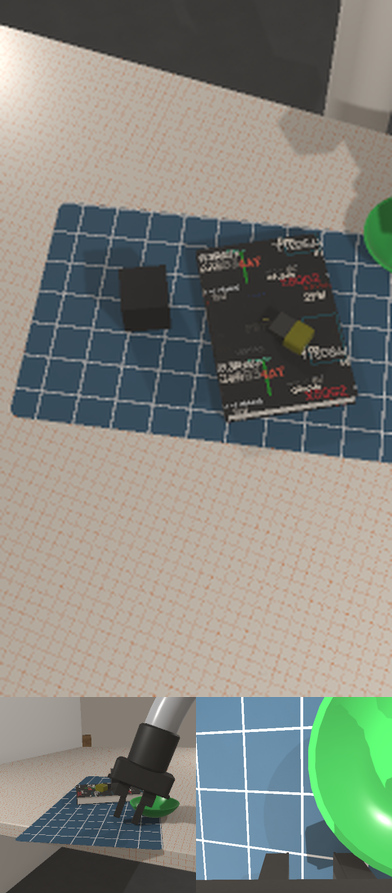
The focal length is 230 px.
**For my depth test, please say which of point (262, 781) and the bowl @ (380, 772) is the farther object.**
point (262, 781)

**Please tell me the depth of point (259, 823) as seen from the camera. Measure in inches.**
5.3 in

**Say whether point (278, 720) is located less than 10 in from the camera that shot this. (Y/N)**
Y

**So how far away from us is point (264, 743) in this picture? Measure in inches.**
5.0 in

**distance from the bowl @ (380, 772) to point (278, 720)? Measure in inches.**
2.3 in

